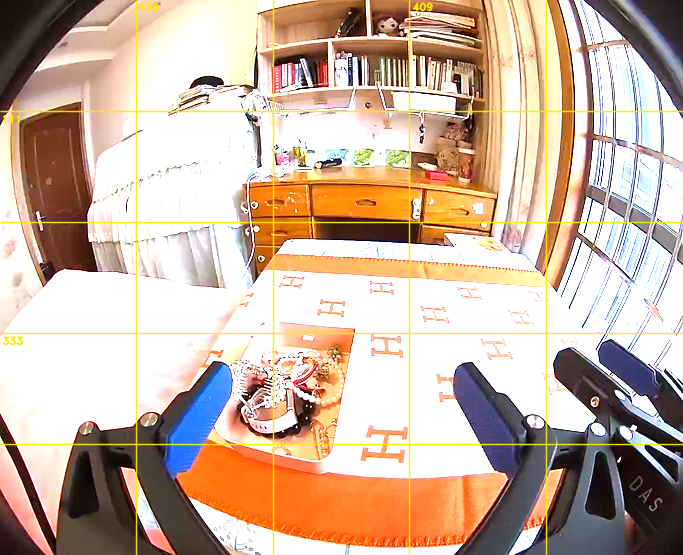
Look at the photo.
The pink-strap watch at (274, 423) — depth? About 22.9 cm.
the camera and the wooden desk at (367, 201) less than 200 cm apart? Yes.
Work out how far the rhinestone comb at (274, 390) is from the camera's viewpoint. About 26.8 cm.
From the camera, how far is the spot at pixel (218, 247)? About 123.1 cm.
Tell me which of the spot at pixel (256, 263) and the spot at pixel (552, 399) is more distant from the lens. The spot at pixel (256, 263).
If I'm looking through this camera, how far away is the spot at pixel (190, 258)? About 130.5 cm.
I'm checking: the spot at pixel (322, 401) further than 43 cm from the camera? No.
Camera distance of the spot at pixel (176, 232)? About 121.3 cm.
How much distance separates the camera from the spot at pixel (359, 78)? About 107.5 cm.
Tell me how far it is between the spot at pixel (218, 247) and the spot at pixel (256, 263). About 23.1 cm.
